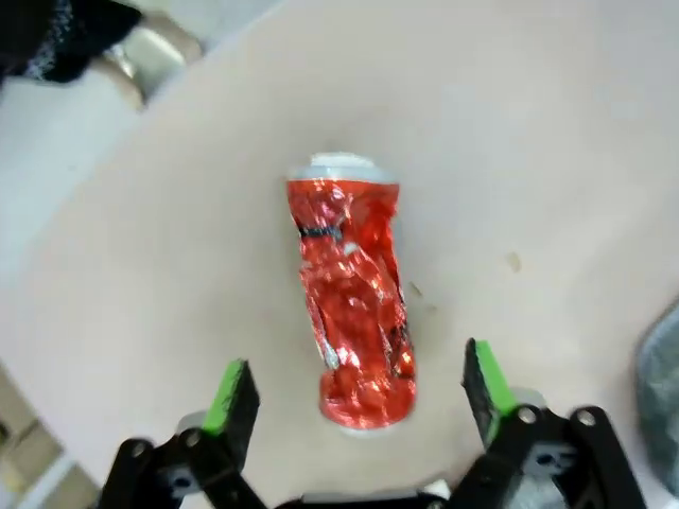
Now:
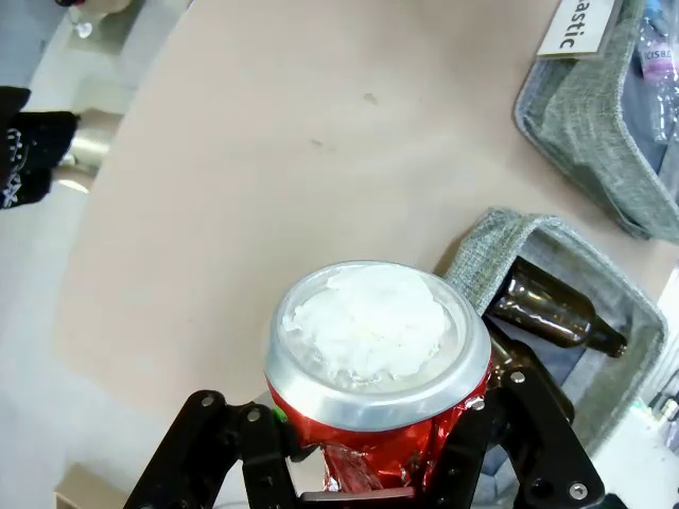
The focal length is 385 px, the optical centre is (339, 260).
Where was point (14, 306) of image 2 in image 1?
out of view
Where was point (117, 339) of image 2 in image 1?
[35, 366]
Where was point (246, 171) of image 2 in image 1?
[230, 235]
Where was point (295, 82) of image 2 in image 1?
[338, 129]
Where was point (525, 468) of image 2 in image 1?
on the gripper
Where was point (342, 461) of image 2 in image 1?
on the gripper
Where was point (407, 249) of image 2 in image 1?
hidden
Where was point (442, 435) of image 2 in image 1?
on the gripper
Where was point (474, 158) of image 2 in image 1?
[534, 311]
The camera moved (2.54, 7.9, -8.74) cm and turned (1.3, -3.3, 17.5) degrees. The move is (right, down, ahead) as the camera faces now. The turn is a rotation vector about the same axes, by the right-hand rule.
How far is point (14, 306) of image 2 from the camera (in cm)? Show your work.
Match in image 1: out of view, so can't triangulate
Estimated depth ≈ 111.9 cm
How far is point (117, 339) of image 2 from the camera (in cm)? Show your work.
Match in image 1: (35, 366)
Lens distortion: too large to triangulate
Estimated depth ≈ 32.7 cm
